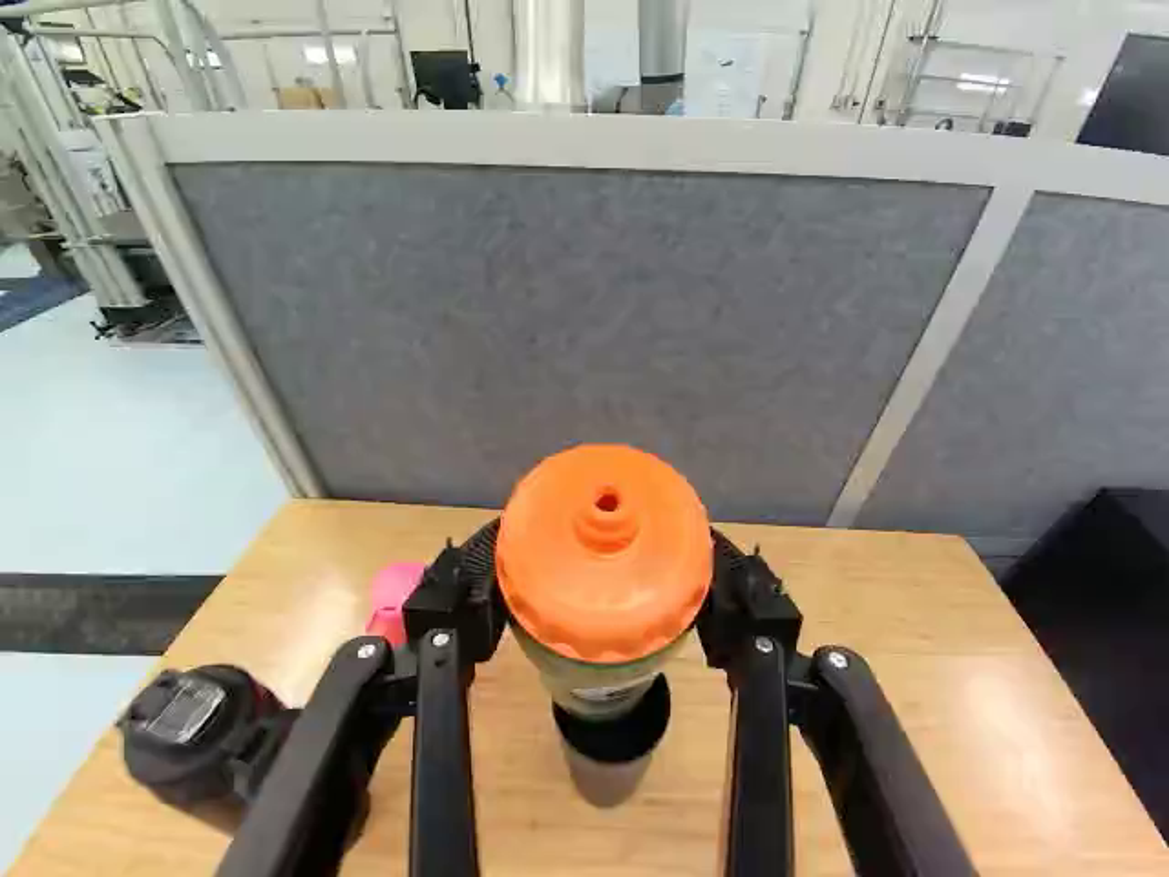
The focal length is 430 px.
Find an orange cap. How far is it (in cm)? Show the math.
Pixel: (603, 549)
Edge pixels: (603, 444), (603, 662)
Size in pixels = 662 - 444 = 218 px
Actual size ≈ 6.6 cm
Depth = focal length · actual size / size in pixels = 430 · 6.6 / 218 = 13.0 cm
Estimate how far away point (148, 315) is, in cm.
249.6
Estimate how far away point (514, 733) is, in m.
0.446
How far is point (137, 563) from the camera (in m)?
1.363
